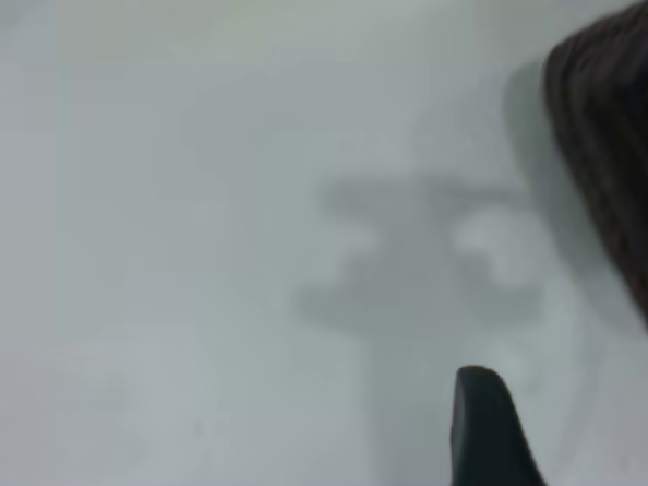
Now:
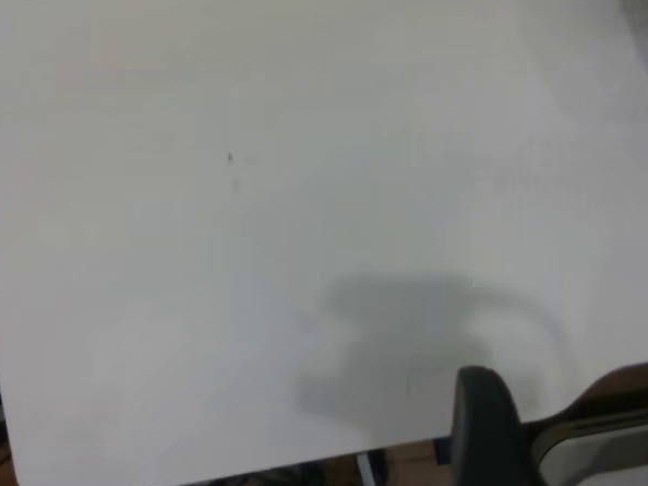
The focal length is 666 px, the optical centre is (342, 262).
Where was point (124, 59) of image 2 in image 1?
[71, 346]
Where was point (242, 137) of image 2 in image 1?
[201, 412]
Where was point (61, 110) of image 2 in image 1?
[16, 403]
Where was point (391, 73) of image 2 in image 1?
[339, 336]
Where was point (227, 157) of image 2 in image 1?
[189, 434]
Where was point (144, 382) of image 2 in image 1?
out of view
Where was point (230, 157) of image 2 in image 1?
[192, 433]
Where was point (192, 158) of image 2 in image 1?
[154, 438]
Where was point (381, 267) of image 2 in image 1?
out of view
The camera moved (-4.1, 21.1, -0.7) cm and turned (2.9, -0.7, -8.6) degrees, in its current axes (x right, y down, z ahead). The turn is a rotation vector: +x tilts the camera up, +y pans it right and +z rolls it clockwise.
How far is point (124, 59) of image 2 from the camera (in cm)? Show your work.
In image 1: (71, 346)
Lens distortion: small
With the camera's turn undone = (71, 346) rotated by (-2.9, 0.7, 8.6) degrees = (67, 339)
Parallax in y = 339 − 59 = 280 px
Pixels from centre = 339 − 262 = 77 px
Depth = (focal length × move down − pixels from centre × move ahead) ÷ parallax = (666 × 21.1 − 77 × (-0.7)) ÷ 280 = (14052.6 − (-53.9)) ÷ 280 = 14106.5 ÷ 280 = 50.4 cm
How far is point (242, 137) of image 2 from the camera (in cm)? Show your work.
In image 1: (201, 412)
Lens distortion: small
With the camera's turn undone = (201, 412) rotated by (-2.9, 0.7, 8.6) degrees = (184, 425)
Parallax in y = 425 − 137 = 288 px
Pixels from centre = 425 − 262 = 163 px
Depth = (focal length × move down − pixels from centre × move ahead) ÷ parallax = (666 × 21.1 − 163 × (-0.7)) ÷ 288 = (14052.6 − (-114.1)) ÷ 288 = 14166.7 ÷ 288 = 49.2 cm
